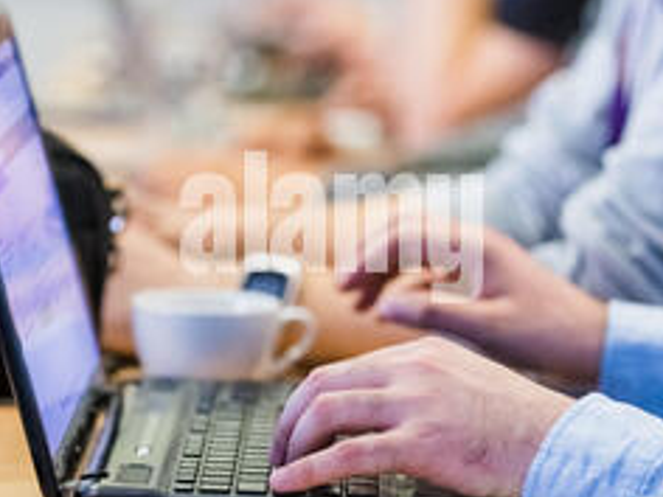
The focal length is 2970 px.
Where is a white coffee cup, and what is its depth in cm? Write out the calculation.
Pixel: (217, 332)
Edge pixels: (136, 329), (313, 338)
Size in pixels = √((313 − 136)² + (338 − 329)²) = 177 px
Actual size ≈ 11.7 cm
Distance = focal length × actual size / size in pixels = 2970 × 11.7 / 177 = 196.3 cm
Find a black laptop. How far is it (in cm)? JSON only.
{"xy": [153, 419], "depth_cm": 180.2}
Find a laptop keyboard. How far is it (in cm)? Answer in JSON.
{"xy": [248, 453], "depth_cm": 170.2}
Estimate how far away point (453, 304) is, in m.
1.950
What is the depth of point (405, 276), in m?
2.010
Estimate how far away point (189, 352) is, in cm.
195.2
